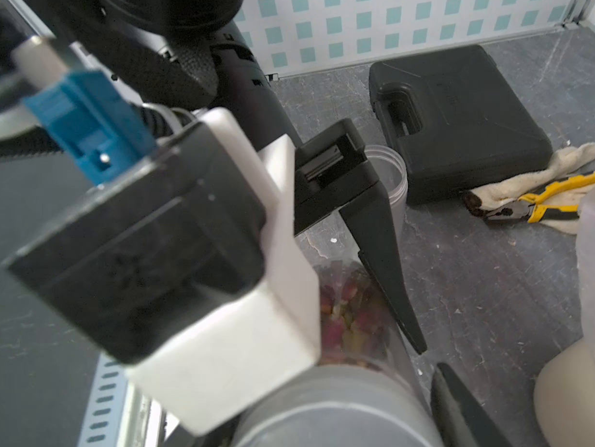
**Question:** Determine if the end effector, advanced 0.24 m along its pointing direction, would still be short of the pliers. True or false?
**Answer:** True.

**Question:** Operator question: is the pliers on the right of the gripper? True or false?
**Answer:** True.

